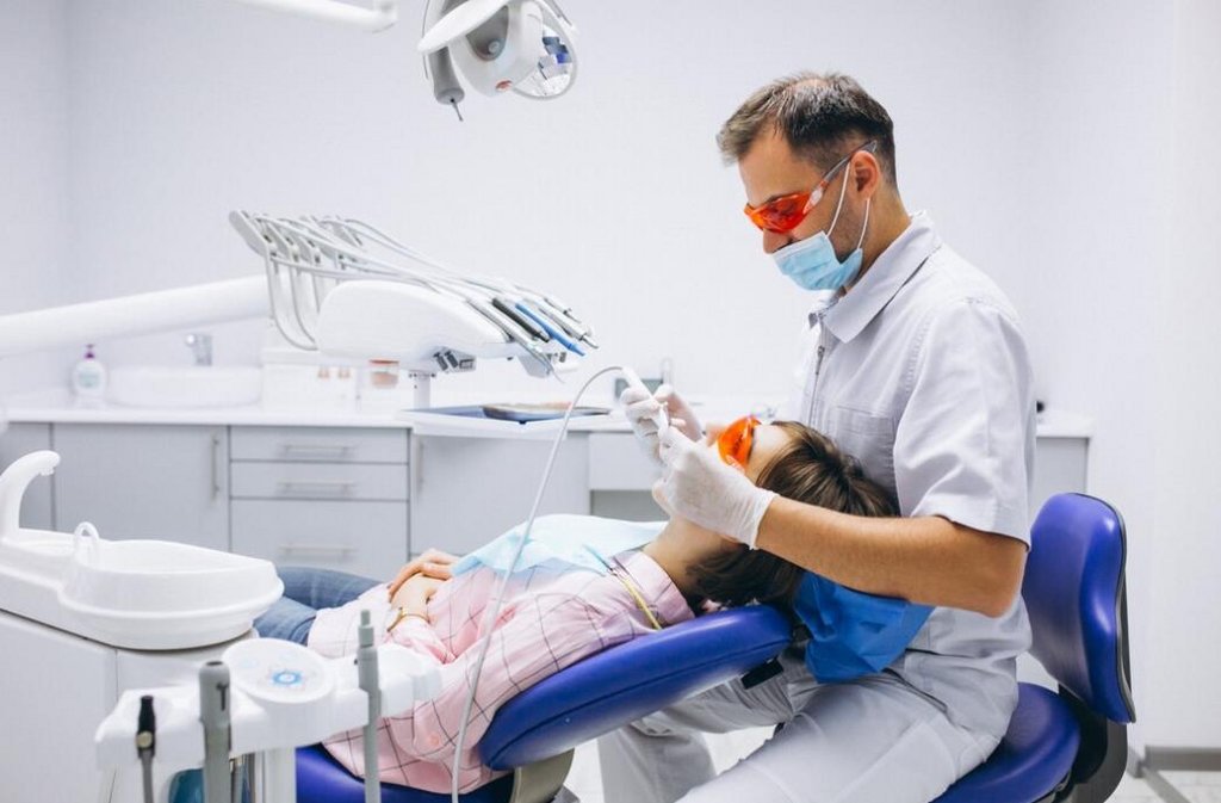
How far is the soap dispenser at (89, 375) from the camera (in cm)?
338.5
